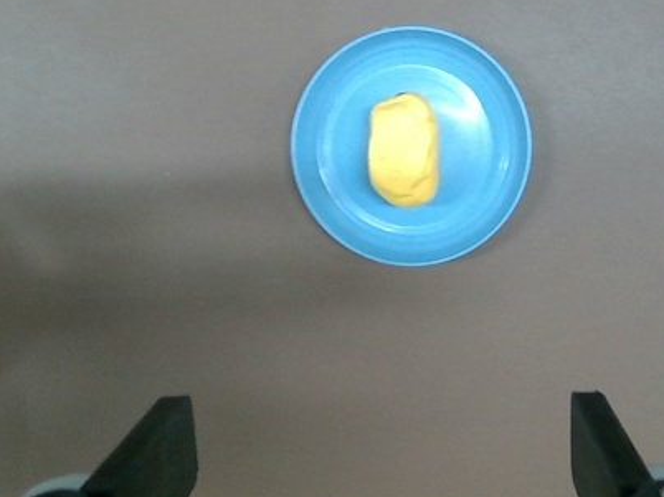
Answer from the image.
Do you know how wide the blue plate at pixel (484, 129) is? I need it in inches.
8 inches
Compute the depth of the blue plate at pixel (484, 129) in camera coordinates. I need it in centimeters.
54 centimeters
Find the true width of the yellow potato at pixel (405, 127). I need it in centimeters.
5 centimeters
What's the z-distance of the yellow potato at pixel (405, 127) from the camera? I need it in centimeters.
50 centimeters
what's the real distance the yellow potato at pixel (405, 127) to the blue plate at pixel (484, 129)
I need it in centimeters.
8 centimeters
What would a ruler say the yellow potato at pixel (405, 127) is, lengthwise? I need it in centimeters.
9 centimeters
